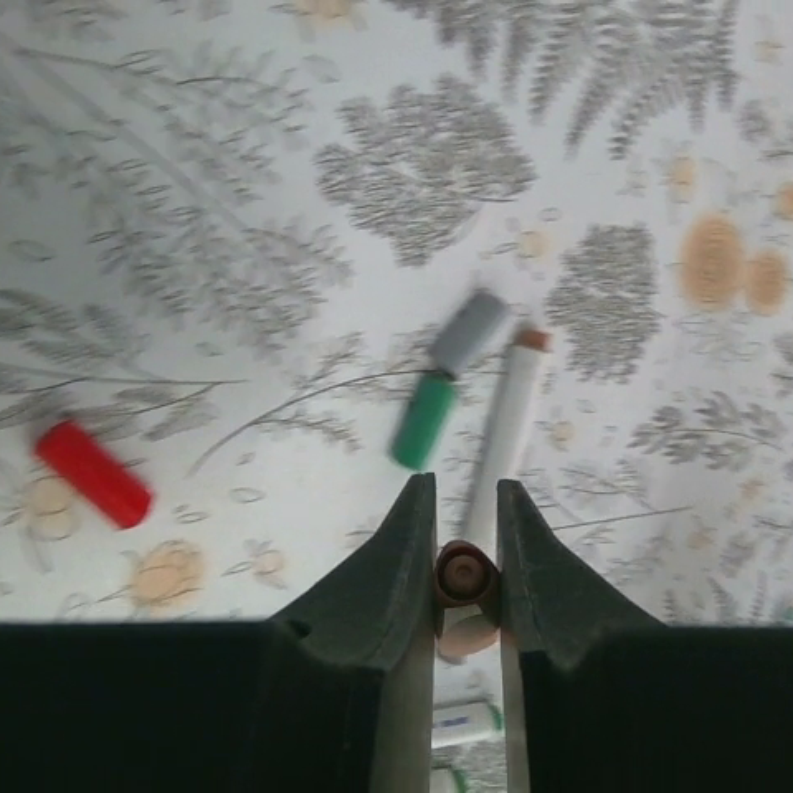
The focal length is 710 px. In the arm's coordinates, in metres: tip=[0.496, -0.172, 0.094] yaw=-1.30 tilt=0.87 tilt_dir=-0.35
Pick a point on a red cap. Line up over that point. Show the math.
Red cap: at (70, 450)
Where the gripper would land: (318, 419)
Offset right in the image ≈ -0.067 m
Offset up in the image ≈ 0.001 m
Image right, in the arm's axes = (cos(yaw), sin(yaw)) = (cos(-1.30), sin(-1.30)) = (0.267, -0.964)
Image up, in the arm's axes = (-sin(yaw), cos(yaw)) = (0.964, 0.267)
Move = offset right · image right + offset up · image up = -0.067 · (0.267, -0.964) + 0.001 · (0.964, 0.267) = (-0.017, 0.065) m
Target = tip + move = (0.496, -0.172) + (-0.017, 0.065) = (0.479, -0.107) m
Distance to move = √((-0.017)² + 0.065²) = 0.067 m
Already lined up (within 0.02 m)? 0.067 ≥ 0.02, so no
